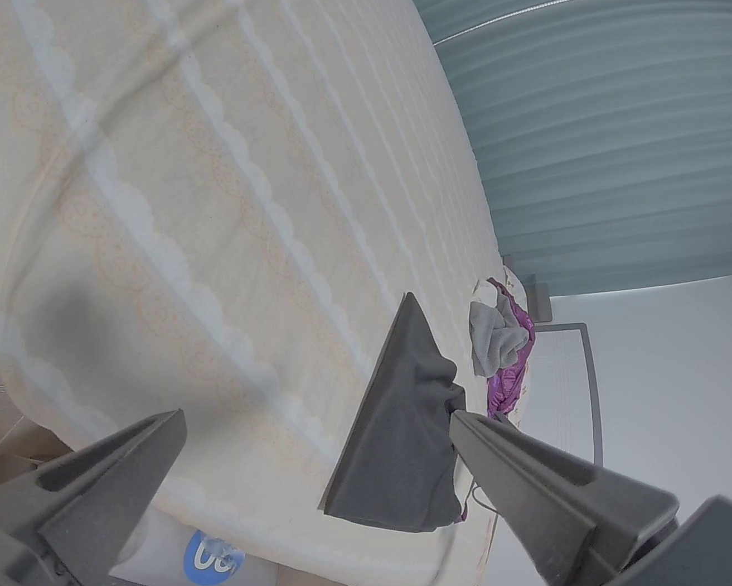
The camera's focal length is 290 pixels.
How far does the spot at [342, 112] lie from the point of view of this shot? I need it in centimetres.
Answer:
It's roughly 25.6 centimetres from the lens.
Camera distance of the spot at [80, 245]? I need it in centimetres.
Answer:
That's 7.9 centimetres.
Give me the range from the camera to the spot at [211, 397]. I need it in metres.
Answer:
It's roughly 0.127 metres from the lens.
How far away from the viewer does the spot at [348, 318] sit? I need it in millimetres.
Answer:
The spot at [348, 318] sits about 234 millimetres away.
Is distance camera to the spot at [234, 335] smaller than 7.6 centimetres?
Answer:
nope
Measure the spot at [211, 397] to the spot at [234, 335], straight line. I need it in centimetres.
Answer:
My estimate is 3.5 centimetres.
